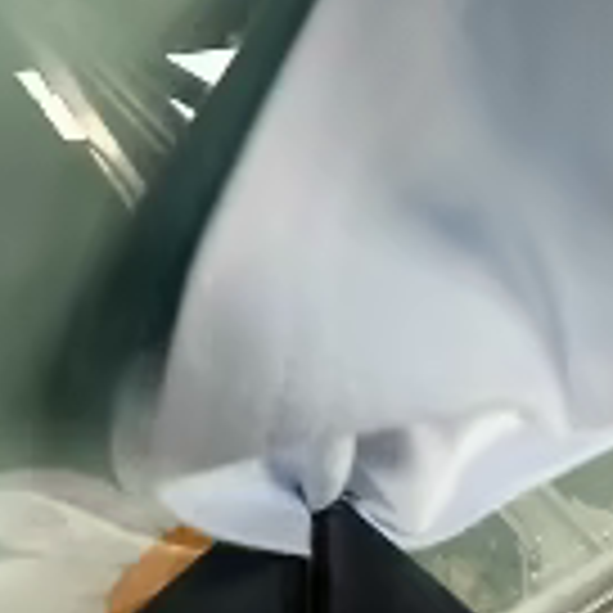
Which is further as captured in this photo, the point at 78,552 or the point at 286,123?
the point at 78,552

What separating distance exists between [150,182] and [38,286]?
0.053 feet

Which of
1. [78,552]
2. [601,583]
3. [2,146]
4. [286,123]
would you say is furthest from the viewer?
[601,583]

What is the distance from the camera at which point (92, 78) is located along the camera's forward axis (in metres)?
0.10

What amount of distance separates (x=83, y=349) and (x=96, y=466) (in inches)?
0.94

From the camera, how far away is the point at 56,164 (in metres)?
0.10

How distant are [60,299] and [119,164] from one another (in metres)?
0.02

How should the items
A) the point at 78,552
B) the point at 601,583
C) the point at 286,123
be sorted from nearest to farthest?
1. the point at 286,123
2. the point at 78,552
3. the point at 601,583

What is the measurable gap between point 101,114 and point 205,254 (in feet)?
0.08

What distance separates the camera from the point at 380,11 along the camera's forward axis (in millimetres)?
114

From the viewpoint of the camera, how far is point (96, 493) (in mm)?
146

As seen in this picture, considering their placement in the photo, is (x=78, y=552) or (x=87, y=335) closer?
(x=87, y=335)

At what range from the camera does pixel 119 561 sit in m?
0.16

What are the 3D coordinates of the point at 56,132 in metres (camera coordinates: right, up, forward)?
(-0.023, 0.016, 0.100)

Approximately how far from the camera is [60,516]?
5.69 inches

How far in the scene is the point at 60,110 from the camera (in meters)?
0.10

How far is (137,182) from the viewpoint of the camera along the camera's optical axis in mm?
112

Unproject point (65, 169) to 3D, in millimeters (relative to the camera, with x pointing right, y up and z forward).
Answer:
(-23, 13, 105)

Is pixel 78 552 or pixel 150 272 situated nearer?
pixel 150 272

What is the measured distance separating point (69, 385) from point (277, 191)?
1.31 inches

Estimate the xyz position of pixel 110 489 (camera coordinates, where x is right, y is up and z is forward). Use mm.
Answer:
(-27, -25, 147)

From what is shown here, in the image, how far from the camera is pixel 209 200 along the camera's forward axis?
0.12 m
